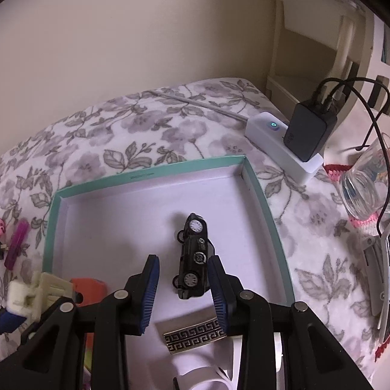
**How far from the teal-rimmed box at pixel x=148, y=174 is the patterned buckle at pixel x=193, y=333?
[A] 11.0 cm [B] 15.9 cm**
[B] 15.9 cm

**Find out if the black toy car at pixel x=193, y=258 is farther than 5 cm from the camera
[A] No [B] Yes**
[B] Yes

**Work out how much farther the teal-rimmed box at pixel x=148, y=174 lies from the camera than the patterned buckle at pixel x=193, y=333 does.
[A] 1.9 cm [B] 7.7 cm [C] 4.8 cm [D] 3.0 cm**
[B] 7.7 cm

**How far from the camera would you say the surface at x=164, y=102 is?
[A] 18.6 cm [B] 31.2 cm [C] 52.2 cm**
[B] 31.2 cm

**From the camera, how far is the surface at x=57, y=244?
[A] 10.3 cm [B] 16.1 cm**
[B] 16.1 cm

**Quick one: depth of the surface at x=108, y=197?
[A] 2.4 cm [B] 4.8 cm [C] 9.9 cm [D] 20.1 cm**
[D] 20.1 cm

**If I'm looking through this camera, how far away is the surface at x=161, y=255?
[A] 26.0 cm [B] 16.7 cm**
[B] 16.7 cm

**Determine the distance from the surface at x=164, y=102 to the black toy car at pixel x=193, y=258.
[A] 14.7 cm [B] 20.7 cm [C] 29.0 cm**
[C] 29.0 cm

